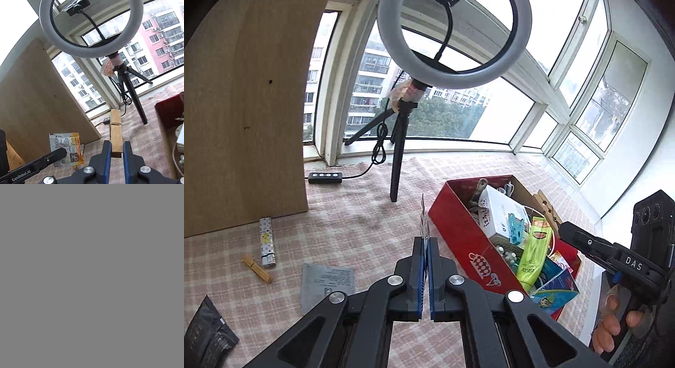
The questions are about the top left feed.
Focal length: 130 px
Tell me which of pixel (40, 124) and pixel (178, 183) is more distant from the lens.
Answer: Pixel (40, 124).
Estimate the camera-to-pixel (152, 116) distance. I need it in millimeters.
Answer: 360 mm.
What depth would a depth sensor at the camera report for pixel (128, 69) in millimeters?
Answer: 369 mm.
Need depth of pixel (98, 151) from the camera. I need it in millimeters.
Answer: 387 mm.
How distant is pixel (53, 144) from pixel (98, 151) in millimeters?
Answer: 213 mm.
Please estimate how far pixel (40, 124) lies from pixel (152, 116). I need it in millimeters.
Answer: 415 mm.
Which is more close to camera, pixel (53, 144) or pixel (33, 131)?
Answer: Pixel (53, 144).
